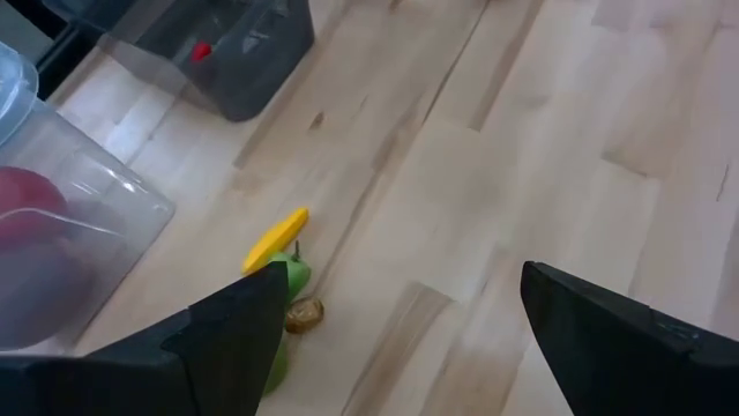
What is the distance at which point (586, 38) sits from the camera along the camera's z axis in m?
0.31

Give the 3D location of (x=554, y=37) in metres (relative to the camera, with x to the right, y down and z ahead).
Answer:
(0.156, -0.149, 0.318)

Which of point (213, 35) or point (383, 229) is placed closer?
point (383, 229)

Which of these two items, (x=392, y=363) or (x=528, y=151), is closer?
(x=392, y=363)

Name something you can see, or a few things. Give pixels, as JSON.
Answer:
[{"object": "clear tub", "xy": [80, 250]}]

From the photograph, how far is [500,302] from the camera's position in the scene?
0.25 m

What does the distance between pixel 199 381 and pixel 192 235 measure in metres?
0.26

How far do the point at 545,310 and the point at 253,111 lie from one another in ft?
0.97

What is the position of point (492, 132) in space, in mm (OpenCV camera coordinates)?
(94, -62, 294)

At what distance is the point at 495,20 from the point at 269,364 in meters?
0.35

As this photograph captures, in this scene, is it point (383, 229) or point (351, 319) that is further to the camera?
point (383, 229)

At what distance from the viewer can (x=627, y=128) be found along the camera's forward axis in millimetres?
280

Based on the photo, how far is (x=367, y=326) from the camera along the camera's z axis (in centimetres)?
25.5

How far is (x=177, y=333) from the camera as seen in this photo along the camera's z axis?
0.212ft

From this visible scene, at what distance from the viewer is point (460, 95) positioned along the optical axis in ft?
1.02

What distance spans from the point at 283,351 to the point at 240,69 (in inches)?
8.24

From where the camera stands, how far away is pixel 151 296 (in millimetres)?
284

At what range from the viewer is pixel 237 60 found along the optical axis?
10.91 inches
